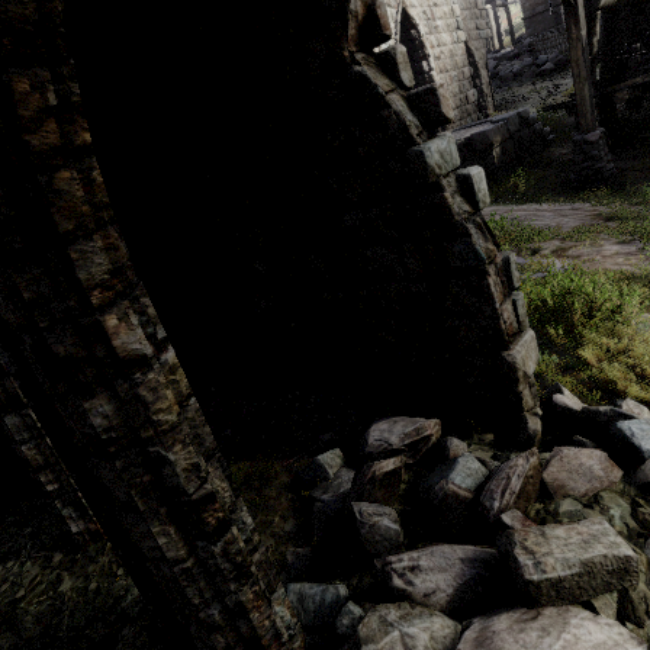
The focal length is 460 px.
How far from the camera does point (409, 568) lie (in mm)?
3117

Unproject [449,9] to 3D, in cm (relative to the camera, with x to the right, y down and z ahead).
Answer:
(428, -1099, 1555)

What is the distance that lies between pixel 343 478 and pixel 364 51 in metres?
3.93

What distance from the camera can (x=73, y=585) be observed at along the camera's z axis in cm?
454

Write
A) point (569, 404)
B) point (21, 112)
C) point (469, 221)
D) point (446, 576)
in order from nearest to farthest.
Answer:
point (21, 112), point (446, 576), point (469, 221), point (569, 404)

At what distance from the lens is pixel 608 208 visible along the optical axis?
29.8ft

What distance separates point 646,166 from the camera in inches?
446

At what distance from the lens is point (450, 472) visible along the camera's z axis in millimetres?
3725

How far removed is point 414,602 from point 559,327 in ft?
12.4

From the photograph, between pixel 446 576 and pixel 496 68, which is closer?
pixel 446 576

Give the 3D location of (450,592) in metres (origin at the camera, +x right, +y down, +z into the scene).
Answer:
(0.76, 1.63, 3.04)

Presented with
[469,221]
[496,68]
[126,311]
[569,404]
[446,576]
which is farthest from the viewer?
[496,68]

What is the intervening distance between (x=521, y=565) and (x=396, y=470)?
4.72 feet

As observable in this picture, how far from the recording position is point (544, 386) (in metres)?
5.25

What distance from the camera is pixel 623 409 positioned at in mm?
4274

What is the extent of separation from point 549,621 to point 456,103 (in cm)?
1662

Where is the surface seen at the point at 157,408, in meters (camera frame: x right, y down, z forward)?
(-0.79, 0.38, 2.18)

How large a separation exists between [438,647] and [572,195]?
1065cm

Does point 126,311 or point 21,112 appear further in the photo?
point 126,311

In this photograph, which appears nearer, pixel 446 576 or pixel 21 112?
pixel 21 112

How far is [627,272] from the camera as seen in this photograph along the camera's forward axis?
22.5 ft

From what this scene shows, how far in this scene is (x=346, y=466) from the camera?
4734 mm

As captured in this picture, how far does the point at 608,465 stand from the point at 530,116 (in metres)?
14.1
